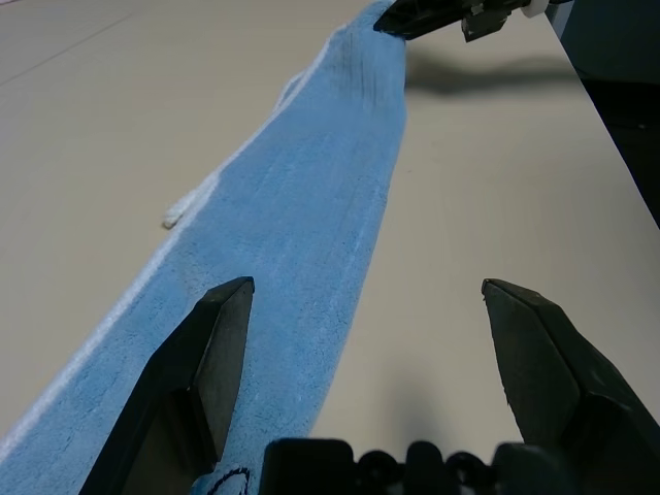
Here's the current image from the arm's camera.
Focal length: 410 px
Q1. Compute the depth of the spot at <11, 128> in camera coordinates. In centimeters, please.
A1. 33.9

Q2. Can you tell if the spot at <599, 396> is more than 10 centimetres away from the camera?
A2. No

Q3. What's the depth of the spot at <266, 396> in this frame, in centimeters?
A3. 16.9

Q4. In terms of distance from the camera, does the spot at <518, 262> exceed the spot at <92, 19>?
A4. No

Q5. Could you estimate how far the spot at <163, 244> is from the camera, in centimeters?
A5. 23.1

